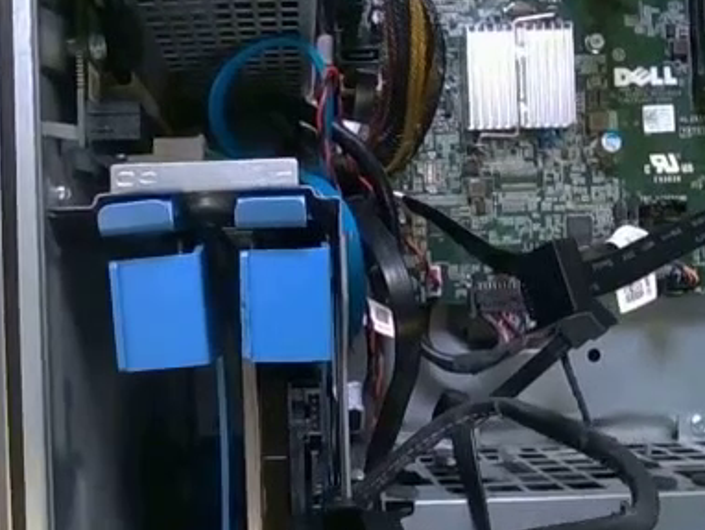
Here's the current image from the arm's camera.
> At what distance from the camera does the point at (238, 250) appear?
I'd estimate 17.4 cm.
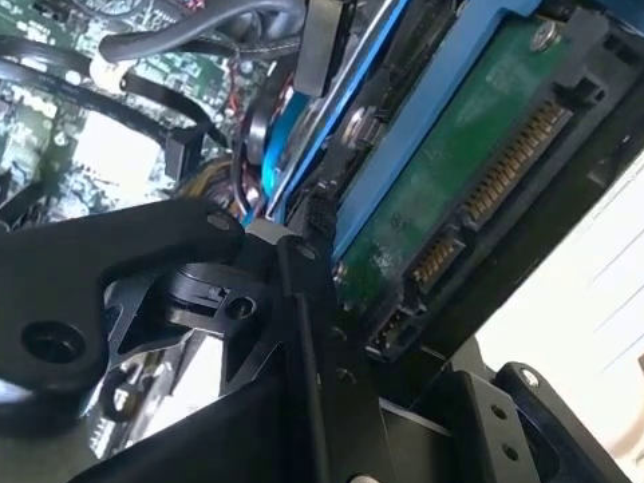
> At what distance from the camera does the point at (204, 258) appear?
I'd estimate 9.9 cm.
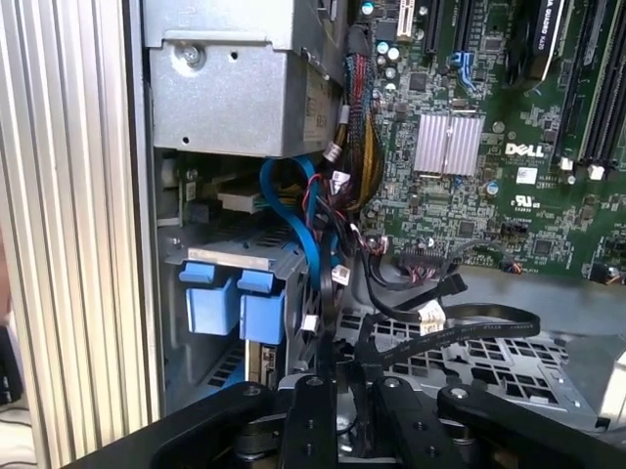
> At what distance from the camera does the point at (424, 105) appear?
I'd estimate 28.2 cm.
